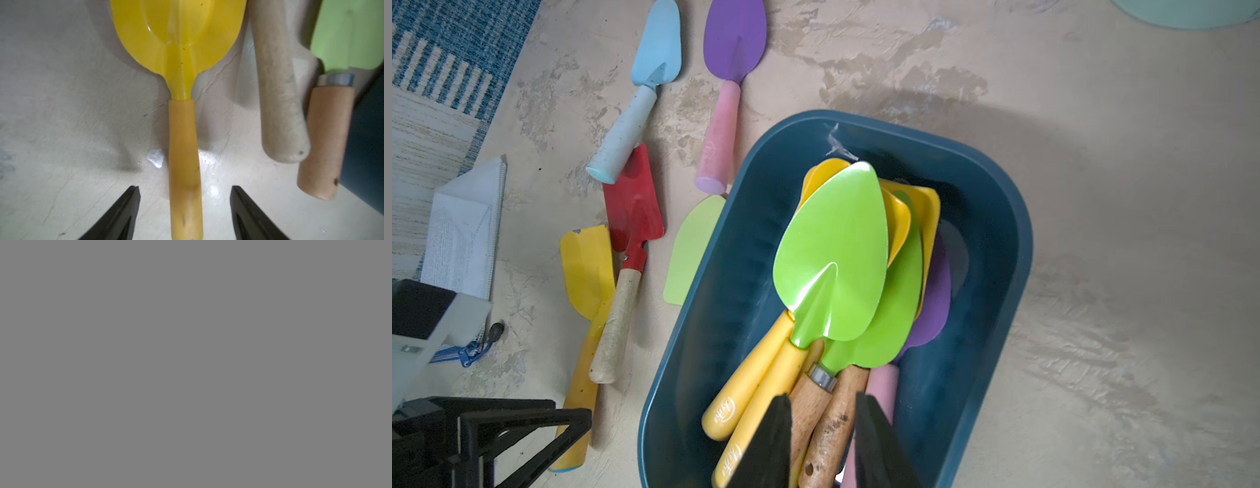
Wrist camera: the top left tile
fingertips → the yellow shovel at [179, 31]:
9.8 cm
